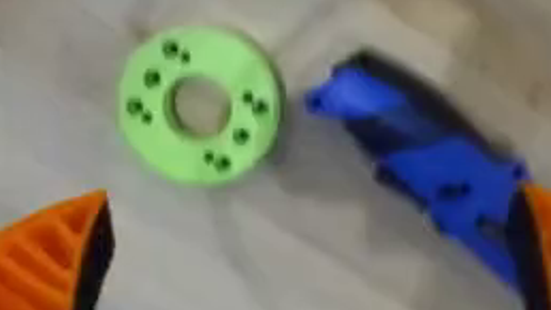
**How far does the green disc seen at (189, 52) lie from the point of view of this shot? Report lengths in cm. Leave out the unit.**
41.7

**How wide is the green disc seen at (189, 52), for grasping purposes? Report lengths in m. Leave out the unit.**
0.088

